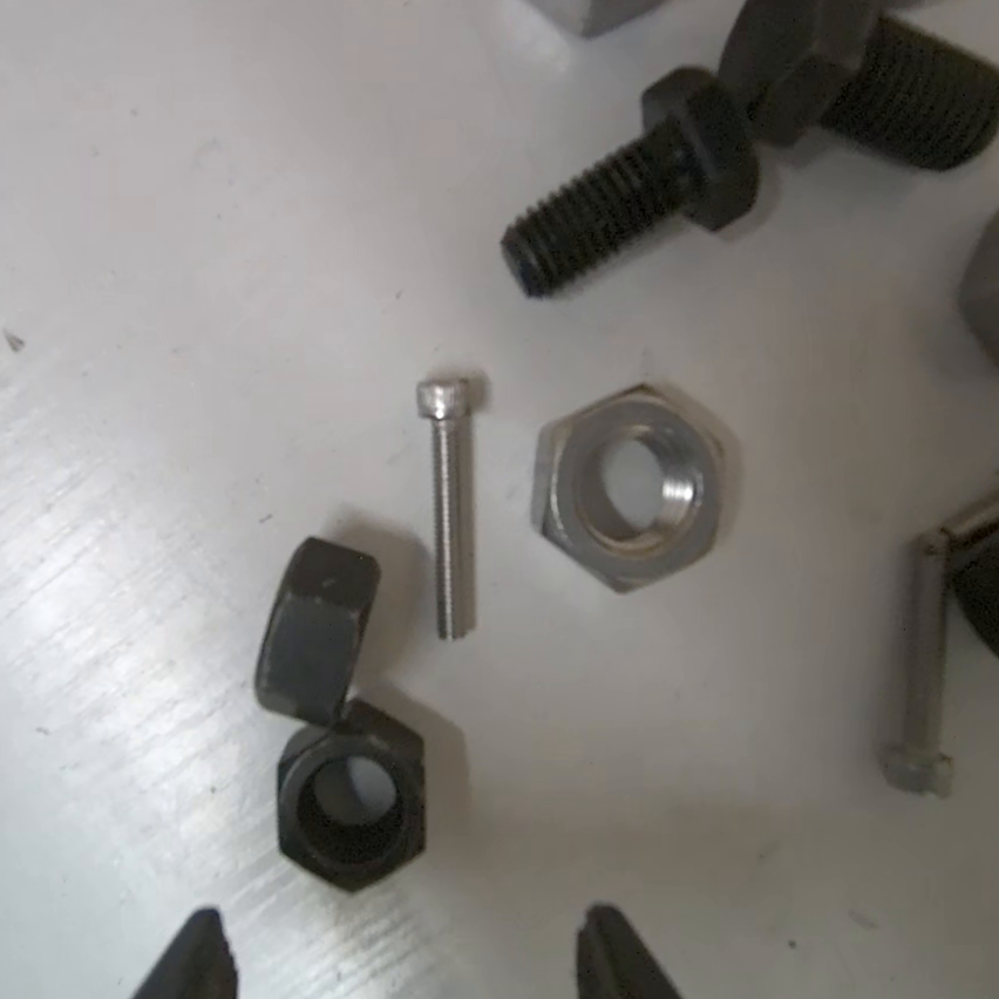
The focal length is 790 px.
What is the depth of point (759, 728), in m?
0.118
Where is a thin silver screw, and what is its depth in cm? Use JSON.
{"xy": [448, 508], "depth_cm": 11.2}
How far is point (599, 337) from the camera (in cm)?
11.4
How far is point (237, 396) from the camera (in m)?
0.115
